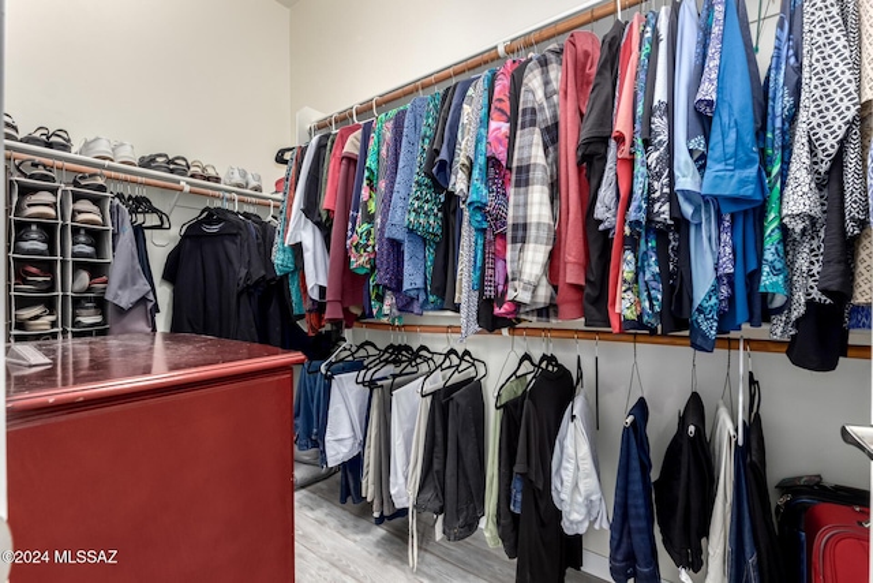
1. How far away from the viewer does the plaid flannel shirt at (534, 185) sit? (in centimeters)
151.3 cm
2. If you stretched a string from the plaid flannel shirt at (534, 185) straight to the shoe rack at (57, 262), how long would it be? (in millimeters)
2088 mm
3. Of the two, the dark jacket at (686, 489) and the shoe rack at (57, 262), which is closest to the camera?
the dark jacket
